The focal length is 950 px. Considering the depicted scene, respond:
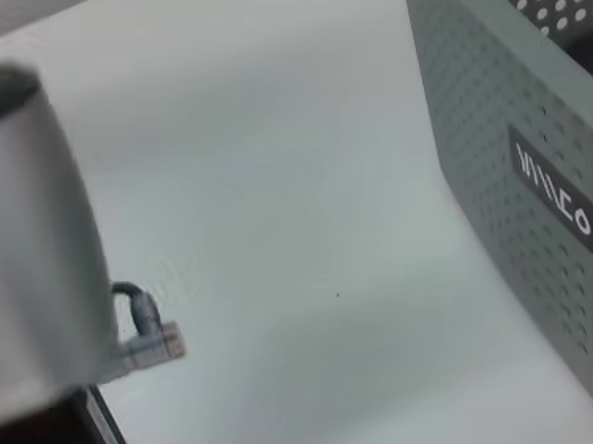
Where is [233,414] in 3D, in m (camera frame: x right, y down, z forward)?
(-0.027, 0.083, 0.409)

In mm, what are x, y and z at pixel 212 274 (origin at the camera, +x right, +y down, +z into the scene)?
(-42, 26, 477)

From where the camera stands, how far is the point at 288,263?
0.469 meters

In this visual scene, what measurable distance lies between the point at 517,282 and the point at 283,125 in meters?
0.200

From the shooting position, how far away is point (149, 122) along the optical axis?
0.589m

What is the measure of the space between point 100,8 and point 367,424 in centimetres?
43.7

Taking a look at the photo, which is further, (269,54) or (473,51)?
(269,54)

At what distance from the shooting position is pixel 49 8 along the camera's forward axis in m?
0.770

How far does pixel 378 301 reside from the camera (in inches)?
17.15

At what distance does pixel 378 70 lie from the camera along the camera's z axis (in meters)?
0.564

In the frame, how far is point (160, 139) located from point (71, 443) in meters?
0.375

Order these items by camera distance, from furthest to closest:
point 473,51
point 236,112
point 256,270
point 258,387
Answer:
point 236,112 > point 256,270 > point 258,387 > point 473,51

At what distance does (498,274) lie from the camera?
429 millimetres

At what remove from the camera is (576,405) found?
37.1 cm

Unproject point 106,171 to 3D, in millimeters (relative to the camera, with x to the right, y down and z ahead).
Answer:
(-112, -30, 563)

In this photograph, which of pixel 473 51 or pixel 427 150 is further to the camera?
pixel 427 150

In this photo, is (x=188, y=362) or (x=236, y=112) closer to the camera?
(x=188, y=362)

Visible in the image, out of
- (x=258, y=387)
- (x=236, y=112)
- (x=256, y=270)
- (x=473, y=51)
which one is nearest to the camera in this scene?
(x=473, y=51)

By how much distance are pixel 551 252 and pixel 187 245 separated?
0.215 m

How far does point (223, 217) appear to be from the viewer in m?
0.506

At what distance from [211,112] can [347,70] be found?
84mm

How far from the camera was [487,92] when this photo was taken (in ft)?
1.110

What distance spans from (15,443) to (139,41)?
0.486 meters
